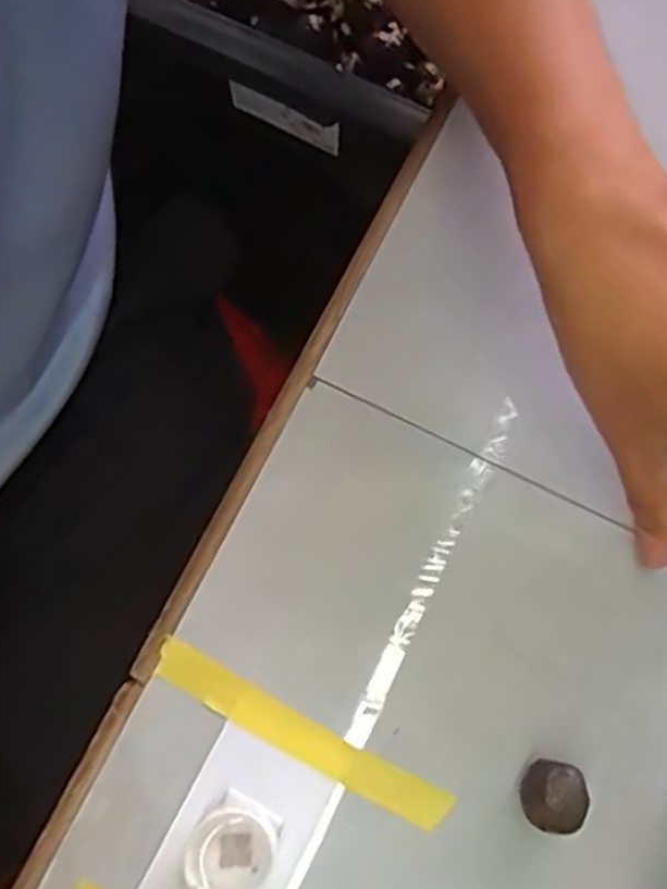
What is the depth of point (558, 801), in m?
0.295
